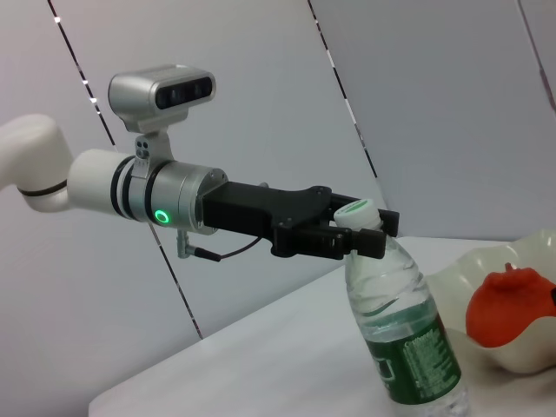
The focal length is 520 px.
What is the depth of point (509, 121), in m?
0.648
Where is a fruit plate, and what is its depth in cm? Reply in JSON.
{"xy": [530, 354], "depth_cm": 40.1}
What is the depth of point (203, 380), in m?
0.691
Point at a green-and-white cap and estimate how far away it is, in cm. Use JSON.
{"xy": [360, 215], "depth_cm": 38.8}
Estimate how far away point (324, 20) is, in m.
0.911
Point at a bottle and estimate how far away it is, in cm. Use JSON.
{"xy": [394, 310], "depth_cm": 39.0}
